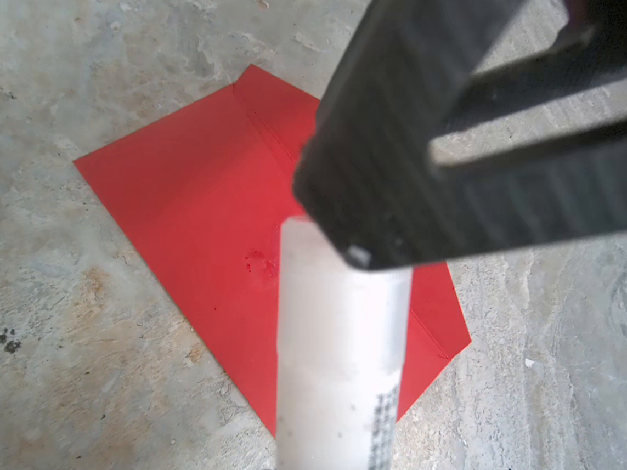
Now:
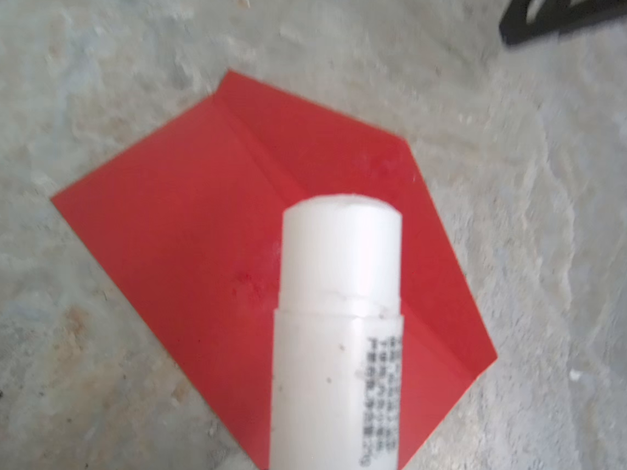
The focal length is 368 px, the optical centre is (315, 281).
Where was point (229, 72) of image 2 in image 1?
[249, 67]
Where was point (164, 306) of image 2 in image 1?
[182, 274]
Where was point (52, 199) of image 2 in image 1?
[75, 163]
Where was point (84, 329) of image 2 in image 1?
[104, 289]
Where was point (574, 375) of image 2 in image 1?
[528, 362]
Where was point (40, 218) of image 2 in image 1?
[61, 180]
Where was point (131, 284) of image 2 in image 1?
[151, 251]
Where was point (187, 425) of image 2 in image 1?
[200, 384]
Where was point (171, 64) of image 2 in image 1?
[195, 51]
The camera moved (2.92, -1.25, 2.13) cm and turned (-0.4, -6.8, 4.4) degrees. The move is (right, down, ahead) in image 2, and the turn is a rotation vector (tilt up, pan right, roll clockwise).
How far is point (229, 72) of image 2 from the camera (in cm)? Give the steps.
In image 1: (249, 67)
Lens distortion: small, but non-square pixels can throw off triangulation
Depth by eye ~ 23.3 cm
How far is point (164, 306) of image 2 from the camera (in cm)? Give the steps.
In image 1: (182, 274)
Lens distortion: small
Corrected for the turn = (182, 274) rotated by (0.4, 6.8, -4.4) degrees = (229, 280)
Parallax in x = 229 - 164 = 65 px
Pixels from centre = 229 - 315 = -86 px
Depth = (focal length * move right - pixels from centre * move ahead) / parallax = (368 * 2.92 - (-86) * 2.13) / 65 = (1074.56 - (-183.18)) / 65 = 1257.74 / 65 = 19.3 cm
